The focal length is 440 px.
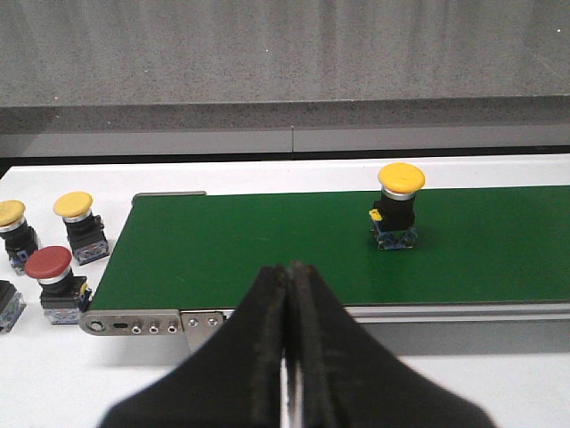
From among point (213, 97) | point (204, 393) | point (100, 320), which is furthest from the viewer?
point (213, 97)

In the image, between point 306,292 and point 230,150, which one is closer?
point 306,292

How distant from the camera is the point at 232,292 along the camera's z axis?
36.3 centimetres

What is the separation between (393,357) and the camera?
7.4 centimetres

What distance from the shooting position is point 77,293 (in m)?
0.407

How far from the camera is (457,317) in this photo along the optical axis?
1.168 ft

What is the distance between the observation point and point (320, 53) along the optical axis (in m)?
0.717

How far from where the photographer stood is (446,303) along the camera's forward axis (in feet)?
1.150

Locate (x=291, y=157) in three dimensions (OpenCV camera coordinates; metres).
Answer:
(0.009, -0.055, 0.648)

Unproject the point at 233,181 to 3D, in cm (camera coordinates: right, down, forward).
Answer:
(-7.2, -1.8, 60.3)

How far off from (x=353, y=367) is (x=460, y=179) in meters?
0.569

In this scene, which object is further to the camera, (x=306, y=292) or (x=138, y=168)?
(x=138, y=168)

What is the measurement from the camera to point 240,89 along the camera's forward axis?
61.2 centimetres

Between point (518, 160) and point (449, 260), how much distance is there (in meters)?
0.323

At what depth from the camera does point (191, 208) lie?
45.3 cm

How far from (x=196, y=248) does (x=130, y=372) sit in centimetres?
11.9

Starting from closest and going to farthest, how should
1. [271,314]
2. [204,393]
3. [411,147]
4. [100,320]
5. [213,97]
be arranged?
[204,393] < [271,314] < [100,320] < [213,97] < [411,147]

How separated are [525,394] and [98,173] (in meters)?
0.569

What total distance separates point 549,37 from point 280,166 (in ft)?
1.719

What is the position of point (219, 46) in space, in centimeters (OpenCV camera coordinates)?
(-11.3, -25.2, 74.9)

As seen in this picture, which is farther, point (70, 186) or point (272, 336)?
point (70, 186)

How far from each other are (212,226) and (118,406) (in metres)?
0.374

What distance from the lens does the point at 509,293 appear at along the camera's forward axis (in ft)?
1.163
